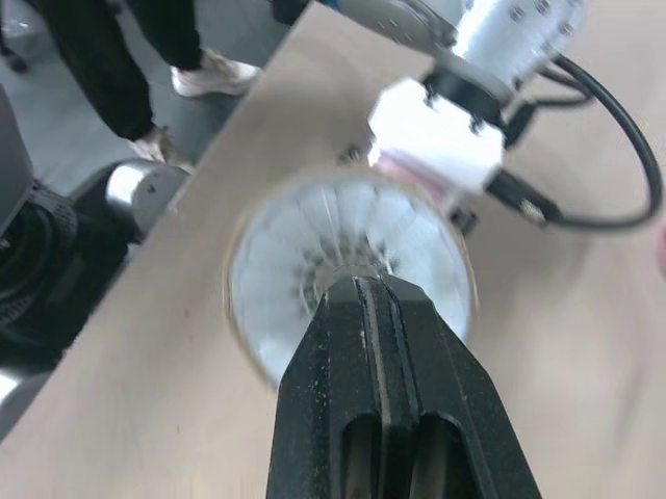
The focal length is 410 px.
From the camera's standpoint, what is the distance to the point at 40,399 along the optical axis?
0.767 ft

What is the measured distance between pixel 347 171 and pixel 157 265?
0.188 meters

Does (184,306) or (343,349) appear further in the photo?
(184,306)

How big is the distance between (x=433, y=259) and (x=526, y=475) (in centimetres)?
7.4

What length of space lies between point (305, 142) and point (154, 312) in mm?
155

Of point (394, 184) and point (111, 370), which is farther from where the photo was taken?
point (111, 370)

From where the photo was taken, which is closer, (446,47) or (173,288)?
(446,47)

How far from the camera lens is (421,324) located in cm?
7.0

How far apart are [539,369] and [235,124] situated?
0.868 ft

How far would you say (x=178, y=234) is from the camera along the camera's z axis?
27.1cm

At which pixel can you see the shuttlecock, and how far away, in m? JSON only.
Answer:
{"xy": [350, 250], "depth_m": 0.128}

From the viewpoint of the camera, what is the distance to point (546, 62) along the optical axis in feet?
0.596

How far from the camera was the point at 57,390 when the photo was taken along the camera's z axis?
235 mm

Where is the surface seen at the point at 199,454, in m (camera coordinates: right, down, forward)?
(-0.075, 0.114, 0.223)

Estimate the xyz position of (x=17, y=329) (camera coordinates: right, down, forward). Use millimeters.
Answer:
(-271, 68, 343)

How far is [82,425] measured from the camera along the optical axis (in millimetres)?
229

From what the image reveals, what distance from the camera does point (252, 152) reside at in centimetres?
29.4

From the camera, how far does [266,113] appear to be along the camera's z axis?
0.306m
